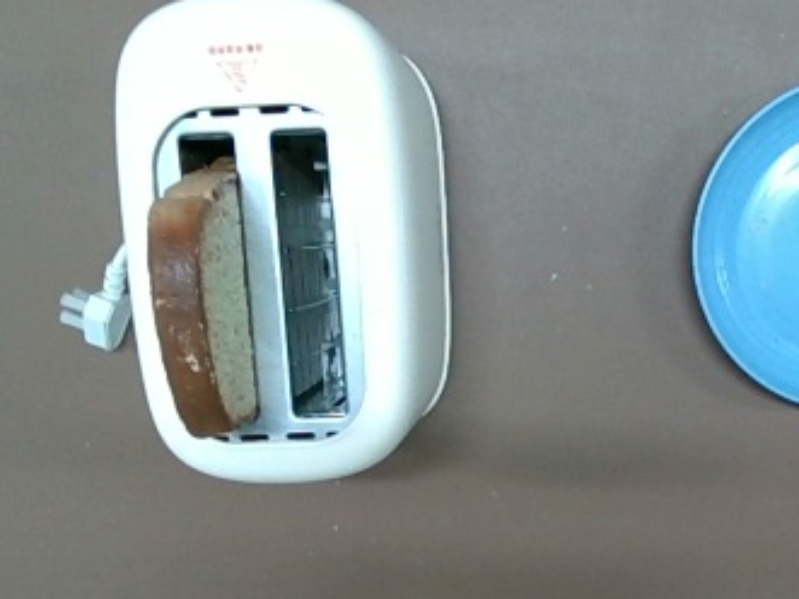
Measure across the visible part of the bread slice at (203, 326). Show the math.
Real size ≈ 10.7 cm
Endpoints: (189, 175), (213, 435)
Size in pixels = √((213 − 189)² + (435 − 175)²) = 261 px
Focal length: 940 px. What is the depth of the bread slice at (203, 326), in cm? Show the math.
Depth = focal length × real size ÷ size in pixels = 940 × 10.7 ÷ 261 = 38.5 cm
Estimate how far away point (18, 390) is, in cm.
59.9
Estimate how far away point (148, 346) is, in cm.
43.1
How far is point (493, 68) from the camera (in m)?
0.556
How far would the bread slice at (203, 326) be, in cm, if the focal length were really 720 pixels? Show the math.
Depth = focal length × real size ÷ size in pixels = 720 × 10.7 ÷ 261 = 29.5 cm
